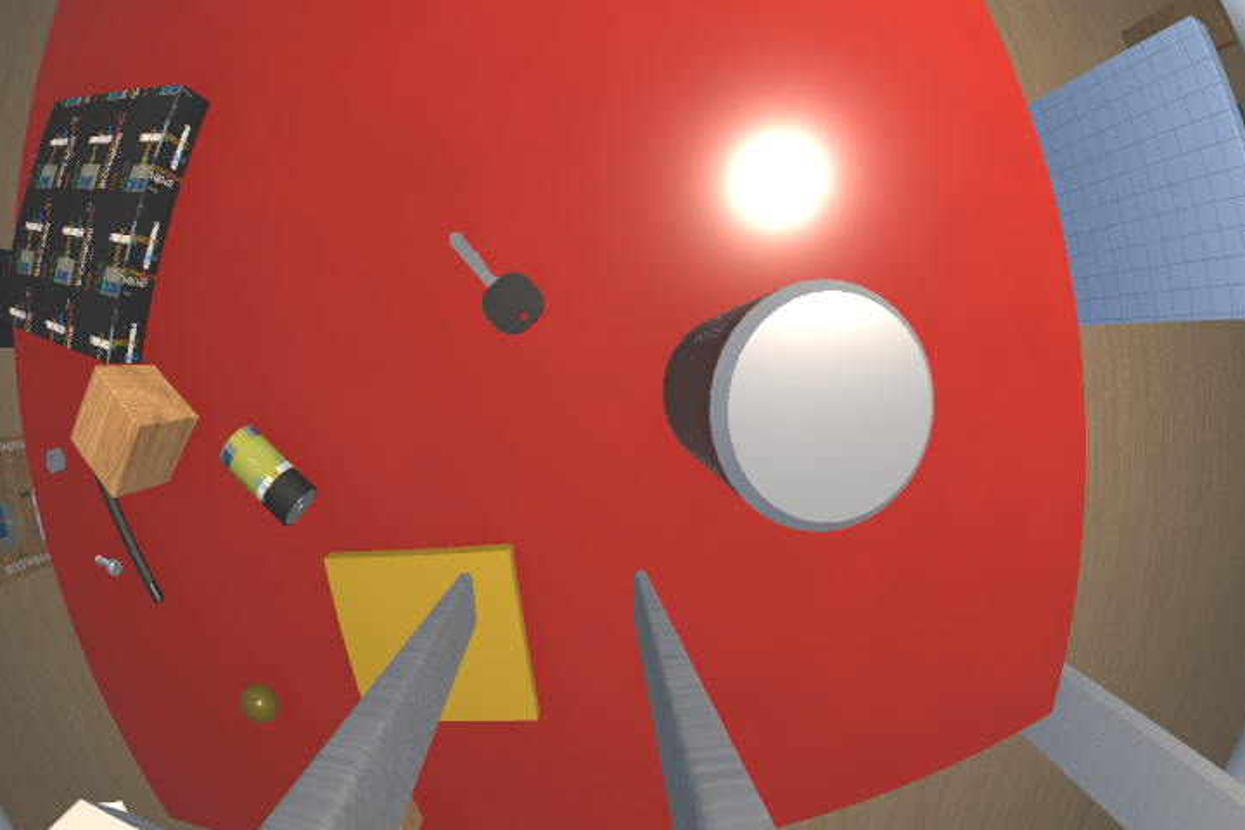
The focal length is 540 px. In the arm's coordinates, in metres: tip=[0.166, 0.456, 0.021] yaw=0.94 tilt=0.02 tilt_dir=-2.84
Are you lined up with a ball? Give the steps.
Ball: at (260, 702)
Spot straight below the gripper: (570, 498)
Offset right in the picture: about -0.190 m
Offset up in the picture: about -0.126 m
Picture right, in the arm's axes = (cos(yaw), sin(yaw)) = (cos(0.94), sin(0.94)) = (0.590, 0.808)
Picture up, in the arm's axes = (-sin(yaw), cos(yaw)) = (-0.808, 0.590)
Move = offset right * picture right + offset up * picture up = -0.190 * (0.590, 0.808) + (-0.126) * (-0.808, 0.590) = (-0.010, -0.228) m
Target = tip + move = (0.166, 0.456) + (-0.010, -0.228) = (0.156, 0.228) m
Length of the move = sqrt((-0.010)^2 + (-0.228)^2) = 0.228 m
Lined up (within 0.02 m)? 0.228 >= 0.02, so no
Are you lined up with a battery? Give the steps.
Battery: at (268, 474)
Spot straight below the gripper: (570, 498)
Offset right in the picture: about -0.148 m
Offset up in the picture: about 0.016 m
Picture right, in the arm's axes = (cos(yaw), sin(yaw)) = (cos(0.94), sin(0.94)) = (0.590, 0.808)
Picture up, in the arm's axes = (-sin(yaw), cos(yaw)) = (-0.808, 0.590)
Move = offset right * picture right + offset up * picture up = -0.148 * (0.590, 0.808) + 0.016 * (-0.808, 0.590) = (-0.100, -0.110) m
Target = tip + move = (0.166, 0.456) + (-0.100, -0.110) = (0.066, 0.346) m
Length of the move = sqrt((-0.100)^2 + (-0.110)^2) = 0.149 m
Lined up (within 0.02 m)? 0.149 >= 0.02, so no
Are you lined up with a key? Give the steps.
Key: at (502, 293)
Spot straight below the gripper: (570, 498)
Offset right in the picture: about -0.029 m
Offset up in the picture: about 0.098 m
Picture right, in the arm's axes = (cos(yaw), sin(yaw)) = (cos(0.94), sin(0.94)) = (0.590, 0.808)
Picture up, in the arm's axes = (-sin(yaw), cos(yaw)) = (-0.808, 0.590)
Move = offset right * picture right + offset up * picture up = -0.029 * (0.590, 0.808) + 0.098 * (-0.808, 0.590) = (-0.096, 0.034) m
Target = tip + move = (0.166, 0.456) + (-0.096, 0.034) = (0.070, 0.490) m
Length of the move = sqrt((-0.096)^2 + 0.034^2) = 0.102 m
Lined up (within 0.02 m)? 0.102 >= 0.02, so no
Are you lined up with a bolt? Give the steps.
Bolt: at (111, 564)
Spot straight below the gripper: (570, 498)
Offset right in the picture: about -0.315 m
Offset up in the picture: about -0.054 m
Picture right, in the arm's axes = (cos(yaw), sin(yaw)) = (cos(0.94), sin(0.94)) = (0.590, 0.808)
Picture up, in the arm's axes = (-sin(yaw), cos(yaw)) = (-0.808, 0.590)
Move = offset right * picture right + offset up * picture up = -0.315 * (0.590, 0.808) + (-0.054) * (-0.808, 0.590) = (-0.142, -0.286) m
Target = tip + move = (0.166, 0.456) + (-0.142, -0.286) = (0.024, 0.170) m
Length of the move = sqrt((-0.142)^2 + (-0.286)^2) = 0.319 m
Lined up (within 0.02 m)? 0.319 >= 0.02, so no
